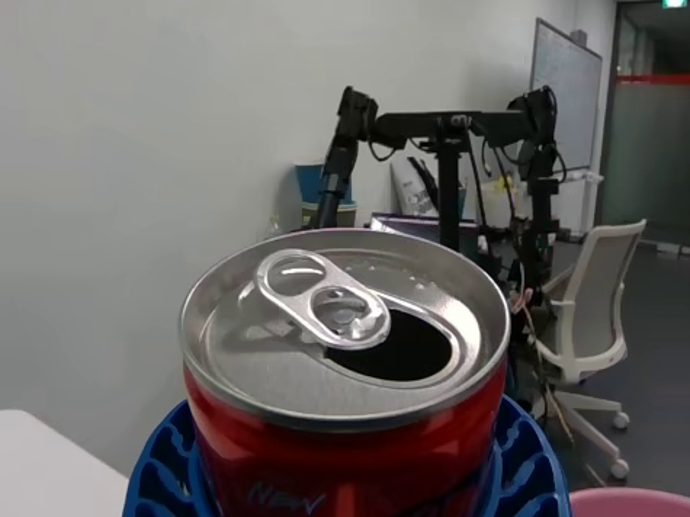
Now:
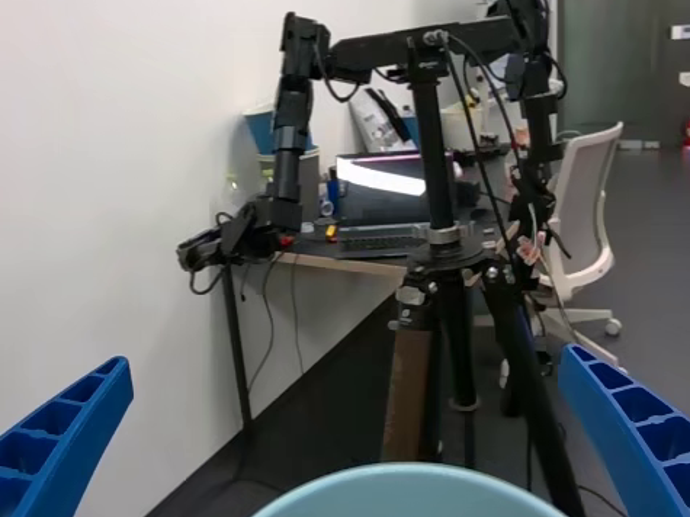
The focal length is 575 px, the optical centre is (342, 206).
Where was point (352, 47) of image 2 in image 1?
[394, 119]
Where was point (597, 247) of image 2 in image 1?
[611, 337]
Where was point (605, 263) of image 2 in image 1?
[616, 353]
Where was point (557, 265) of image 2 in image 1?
[566, 346]
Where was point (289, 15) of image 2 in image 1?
[348, 88]
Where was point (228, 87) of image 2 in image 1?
[284, 139]
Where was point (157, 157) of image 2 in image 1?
[213, 191]
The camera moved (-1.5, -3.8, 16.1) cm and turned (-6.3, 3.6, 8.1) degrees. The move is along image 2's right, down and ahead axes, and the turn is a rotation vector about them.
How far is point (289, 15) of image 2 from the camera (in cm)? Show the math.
In image 1: (348, 88)
Lens distortion: small
Without the rotation = (348, 88) rotated by (6.3, -3.6, -8.1) degrees = (290, 23)
Parallax in y = 23 - 15 = 8 px, too small to triangulate
Depth ~ 69.2 cm
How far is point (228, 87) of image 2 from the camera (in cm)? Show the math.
In image 1: (284, 139)
Lens distortion: small
Without the rotation = (284, 139) rotated by (6.3, -3.6, -8.1) degrees = (232, 85)
Parallax in x = 232 - 228 = 4 px, too small to triangulate
Depth ~ 177.9 cm
